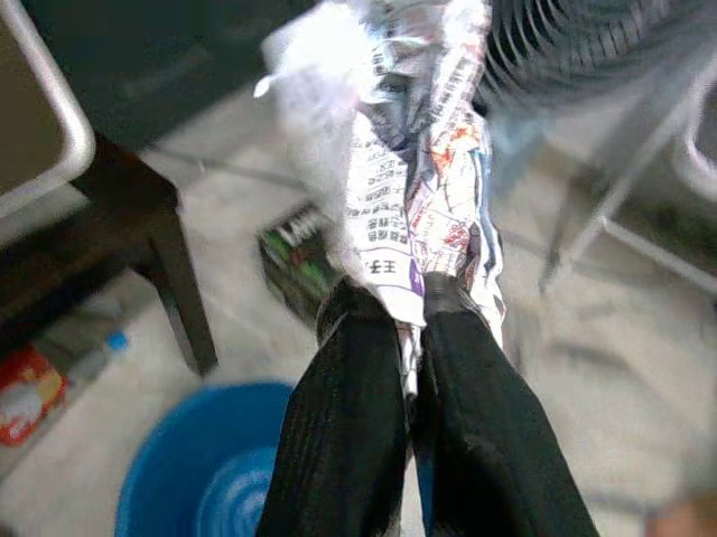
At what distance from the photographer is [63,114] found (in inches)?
11.74

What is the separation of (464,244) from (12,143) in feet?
1.025

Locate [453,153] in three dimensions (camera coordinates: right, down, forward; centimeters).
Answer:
(2.0, -2.4, 9.5)

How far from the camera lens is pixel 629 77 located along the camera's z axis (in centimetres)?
35.2

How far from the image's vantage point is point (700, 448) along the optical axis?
83.1cm

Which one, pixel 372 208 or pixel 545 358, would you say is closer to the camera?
pixel 372 208

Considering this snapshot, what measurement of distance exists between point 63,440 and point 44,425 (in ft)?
0.116

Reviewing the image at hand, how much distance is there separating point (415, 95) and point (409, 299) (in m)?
0.050

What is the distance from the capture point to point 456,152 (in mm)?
95

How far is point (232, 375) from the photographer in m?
0.778

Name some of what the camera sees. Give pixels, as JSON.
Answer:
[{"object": "crumpled newspaper wad", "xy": [409, 168]}]

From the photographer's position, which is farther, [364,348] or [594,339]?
[594,339]

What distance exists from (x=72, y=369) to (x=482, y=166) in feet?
2.705

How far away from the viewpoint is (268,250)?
2.545ft

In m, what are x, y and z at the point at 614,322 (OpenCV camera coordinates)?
(0.542, 0.121, 0.942)

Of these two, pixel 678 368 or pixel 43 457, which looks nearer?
pixel 43 457

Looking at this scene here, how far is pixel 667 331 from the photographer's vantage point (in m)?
0.948

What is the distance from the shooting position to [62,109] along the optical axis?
0.973 feet
